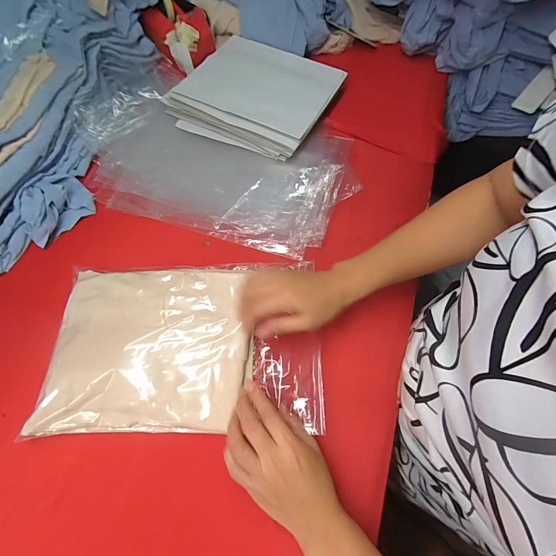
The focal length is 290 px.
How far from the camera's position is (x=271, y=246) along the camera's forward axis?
445 mm

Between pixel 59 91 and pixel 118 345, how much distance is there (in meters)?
0.427

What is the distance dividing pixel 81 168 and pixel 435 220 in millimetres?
556

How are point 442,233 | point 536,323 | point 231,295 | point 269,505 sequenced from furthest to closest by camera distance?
point 231,295 → point 442,233 → point 269,505 → point 536,323

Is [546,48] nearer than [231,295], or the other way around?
[231,295]

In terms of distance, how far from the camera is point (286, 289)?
31.7 centimetres

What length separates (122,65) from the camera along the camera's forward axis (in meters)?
0.551

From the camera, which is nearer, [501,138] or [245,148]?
[245,148]

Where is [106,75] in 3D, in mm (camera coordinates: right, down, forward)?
(-319, -374, 544)

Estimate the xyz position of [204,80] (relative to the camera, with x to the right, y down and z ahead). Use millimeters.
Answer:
(-140, -373, 555)

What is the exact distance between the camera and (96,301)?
1.265 feet

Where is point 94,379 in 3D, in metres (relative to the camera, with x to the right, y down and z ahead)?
(-0.210, 0.117, 0.337)

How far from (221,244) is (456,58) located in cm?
57.9

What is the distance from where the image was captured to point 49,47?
48.3 centimetres

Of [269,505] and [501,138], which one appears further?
[501,138]

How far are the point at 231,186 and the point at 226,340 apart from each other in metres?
0.255

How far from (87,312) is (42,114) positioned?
0.329 metres

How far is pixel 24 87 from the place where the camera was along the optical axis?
17.64 inches

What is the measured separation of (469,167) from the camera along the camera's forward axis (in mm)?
709

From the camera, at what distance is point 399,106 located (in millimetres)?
557

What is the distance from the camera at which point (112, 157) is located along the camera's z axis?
1.640 feet

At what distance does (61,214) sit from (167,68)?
1.230ft

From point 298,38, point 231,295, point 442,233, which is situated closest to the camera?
point 442,233
